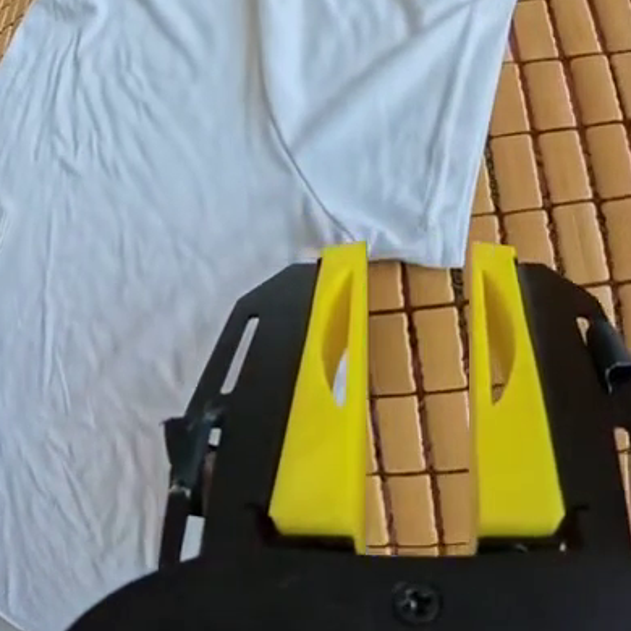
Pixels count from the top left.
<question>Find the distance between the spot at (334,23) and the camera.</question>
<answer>22.9 cm</answer>
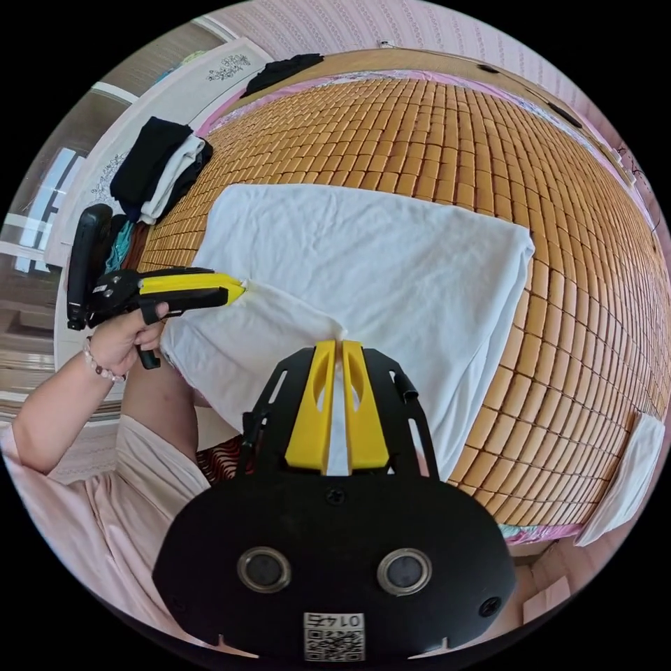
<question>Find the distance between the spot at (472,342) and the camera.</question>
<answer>13.8 cm</answer>
